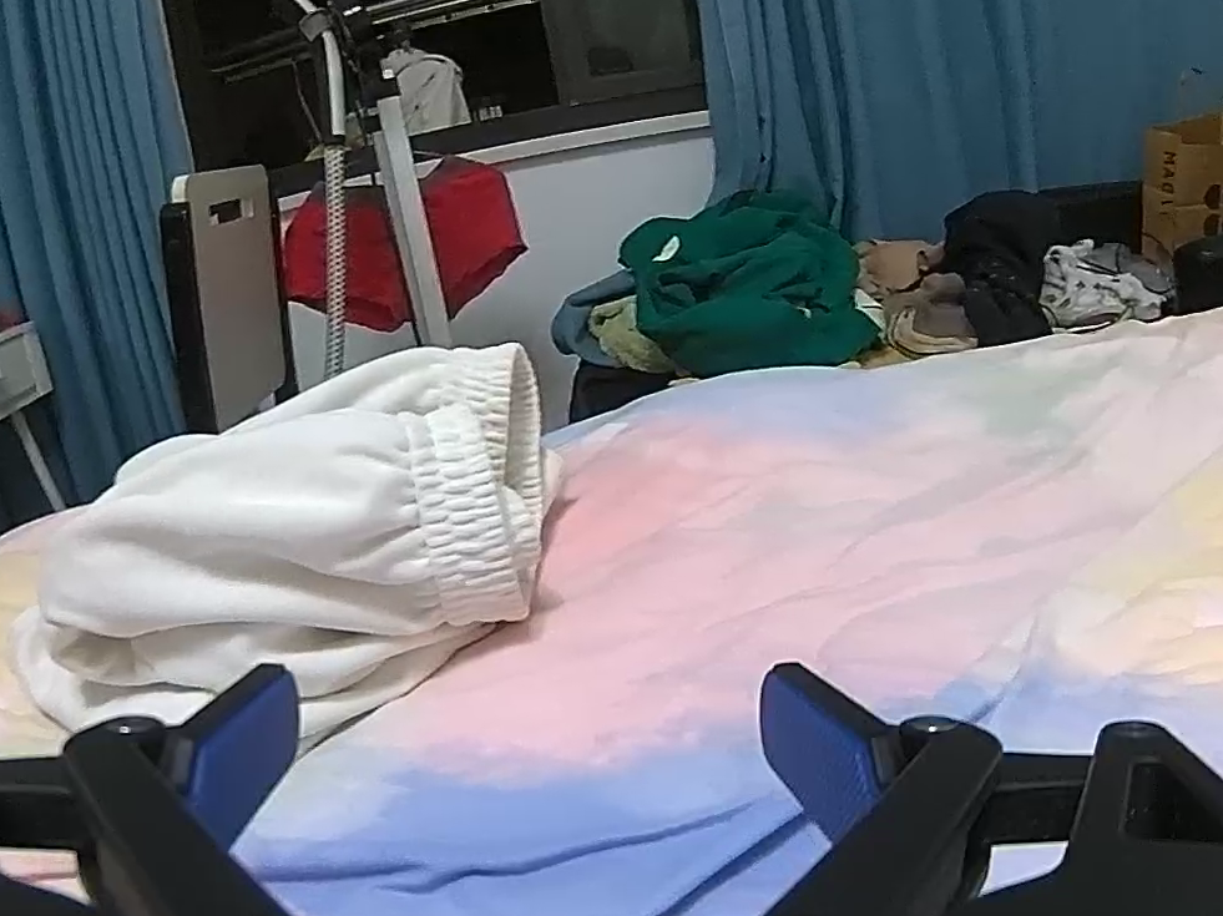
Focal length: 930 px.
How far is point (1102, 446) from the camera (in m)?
0.560
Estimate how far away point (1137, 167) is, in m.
1.664
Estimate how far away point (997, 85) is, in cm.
164.9
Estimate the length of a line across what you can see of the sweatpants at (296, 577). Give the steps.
Actual size ~ 16.5 cm
Endpoints: (237, 425), (353, 721)
Apparent size = sqrt((353 - 237)**2 + (721 - 425)**2) = 318 px
